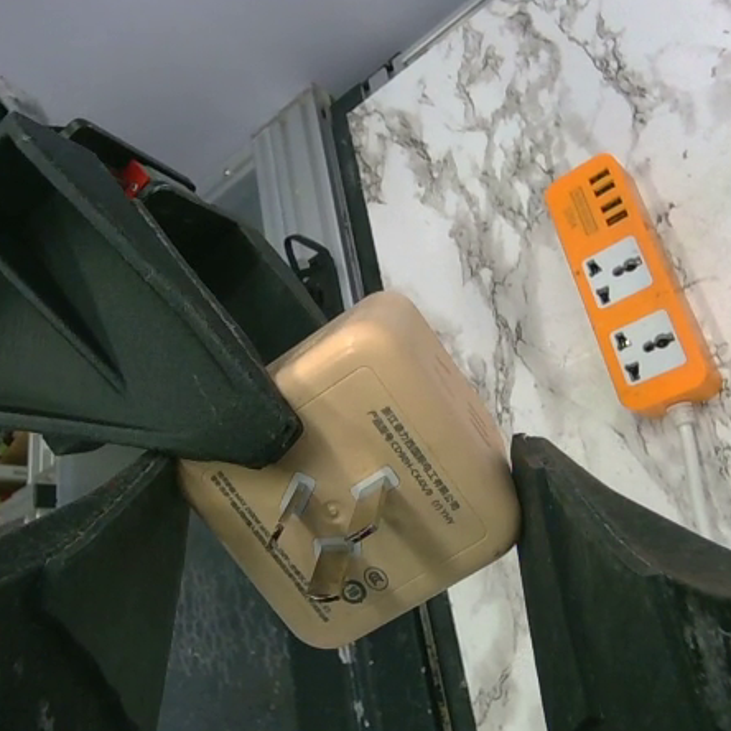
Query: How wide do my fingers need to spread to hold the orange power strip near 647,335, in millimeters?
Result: 51 millimeters
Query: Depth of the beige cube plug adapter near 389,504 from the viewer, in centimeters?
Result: 12.6 centimeters
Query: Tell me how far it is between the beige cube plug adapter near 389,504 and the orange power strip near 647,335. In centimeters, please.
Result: 27.3 centimeters
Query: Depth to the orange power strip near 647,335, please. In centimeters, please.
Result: 35.5 centimeters
